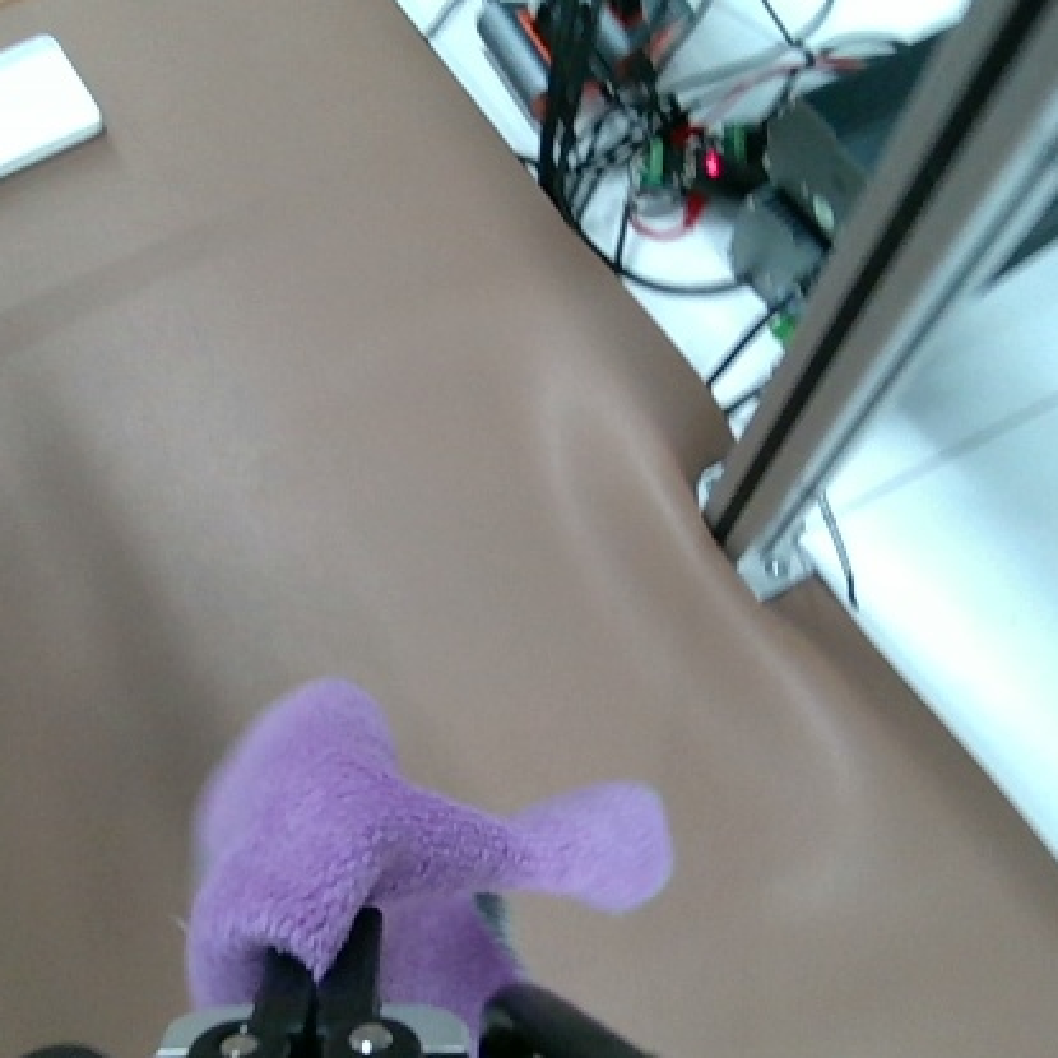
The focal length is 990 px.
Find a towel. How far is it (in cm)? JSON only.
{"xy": [317, 832], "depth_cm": 15.9}
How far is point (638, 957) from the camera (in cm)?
47.8
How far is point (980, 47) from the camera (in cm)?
26.6
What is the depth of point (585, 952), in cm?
48.0
